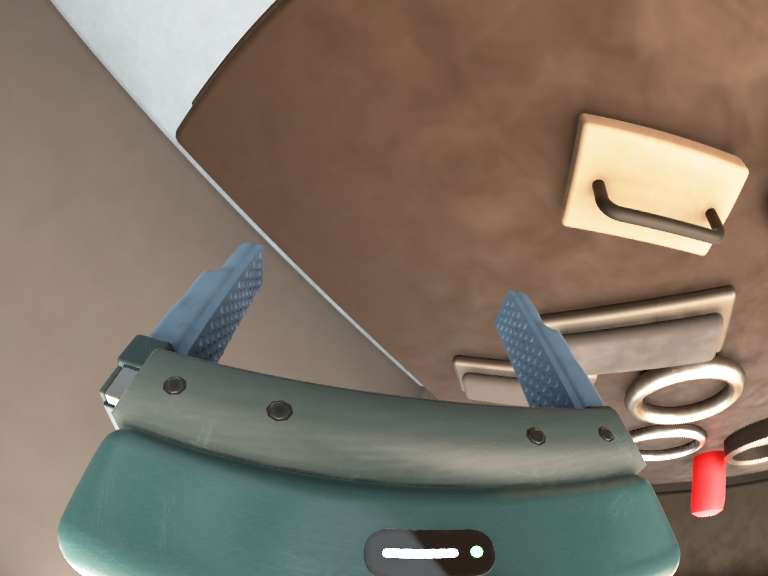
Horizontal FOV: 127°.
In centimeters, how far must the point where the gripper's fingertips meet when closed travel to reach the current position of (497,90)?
16.7

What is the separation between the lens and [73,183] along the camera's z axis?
103.1 centimetres

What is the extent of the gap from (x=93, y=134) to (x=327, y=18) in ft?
5.46

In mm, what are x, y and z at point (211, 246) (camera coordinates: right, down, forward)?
(-854, -205, 1568)

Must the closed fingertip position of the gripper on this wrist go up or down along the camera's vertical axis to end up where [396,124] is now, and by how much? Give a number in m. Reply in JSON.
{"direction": "up", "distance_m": 0.130}

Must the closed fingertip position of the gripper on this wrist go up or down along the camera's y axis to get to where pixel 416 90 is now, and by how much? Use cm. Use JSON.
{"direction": "up", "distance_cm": 14.5}

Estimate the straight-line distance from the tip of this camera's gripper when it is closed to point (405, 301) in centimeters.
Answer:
29.4

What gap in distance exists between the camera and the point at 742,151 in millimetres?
146

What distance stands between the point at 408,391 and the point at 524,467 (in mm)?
2655

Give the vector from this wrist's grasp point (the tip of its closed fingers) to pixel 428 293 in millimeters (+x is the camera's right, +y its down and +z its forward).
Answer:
(53, 7, 263)

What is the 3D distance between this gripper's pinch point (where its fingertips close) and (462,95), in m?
0.16

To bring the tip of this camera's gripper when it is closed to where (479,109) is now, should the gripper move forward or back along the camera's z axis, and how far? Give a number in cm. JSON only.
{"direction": "forward", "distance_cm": 7.1}

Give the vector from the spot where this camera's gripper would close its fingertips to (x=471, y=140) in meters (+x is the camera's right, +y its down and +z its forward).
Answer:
(0.066, -0.113, 0.093)

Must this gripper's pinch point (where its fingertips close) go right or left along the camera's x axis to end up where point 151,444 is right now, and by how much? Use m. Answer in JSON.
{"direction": "left", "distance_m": 0.038}

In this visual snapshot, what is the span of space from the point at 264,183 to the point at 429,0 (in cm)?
25.7

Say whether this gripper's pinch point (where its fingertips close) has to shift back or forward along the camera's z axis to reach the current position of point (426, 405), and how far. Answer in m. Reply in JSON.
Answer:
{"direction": "back", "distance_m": 0.088}

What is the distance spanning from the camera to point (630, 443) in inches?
2.43

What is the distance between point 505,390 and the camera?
0.47m

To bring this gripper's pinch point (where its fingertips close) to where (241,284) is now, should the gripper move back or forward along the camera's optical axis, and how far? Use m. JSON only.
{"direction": "back", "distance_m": 0.035}

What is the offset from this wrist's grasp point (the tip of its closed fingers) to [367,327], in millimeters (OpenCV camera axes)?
(-26, 62, 381)
